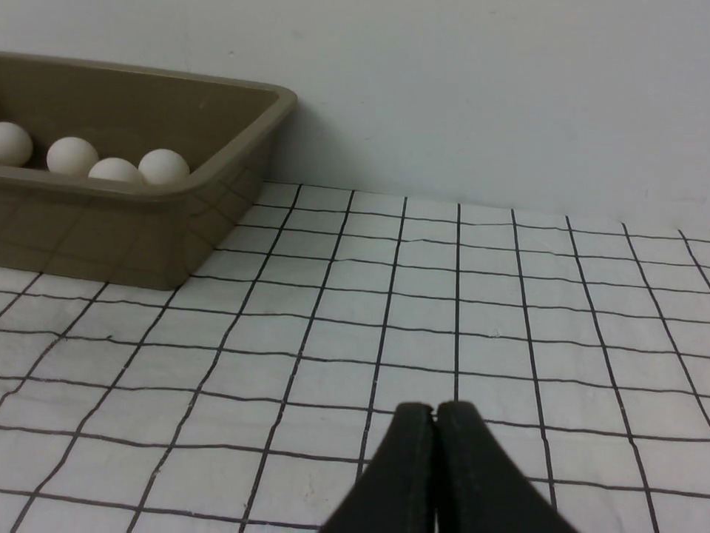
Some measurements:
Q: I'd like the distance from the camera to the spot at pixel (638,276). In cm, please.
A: about 50.1 cm
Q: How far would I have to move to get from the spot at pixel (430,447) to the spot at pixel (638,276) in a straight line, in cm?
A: about 45.5 cm
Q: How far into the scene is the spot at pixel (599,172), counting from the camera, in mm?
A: about 559 mm
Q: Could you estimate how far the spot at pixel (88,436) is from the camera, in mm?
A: about 352 mm
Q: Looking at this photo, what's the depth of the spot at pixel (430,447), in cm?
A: about 9.7 cm
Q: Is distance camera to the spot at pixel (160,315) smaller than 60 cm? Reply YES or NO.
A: YES
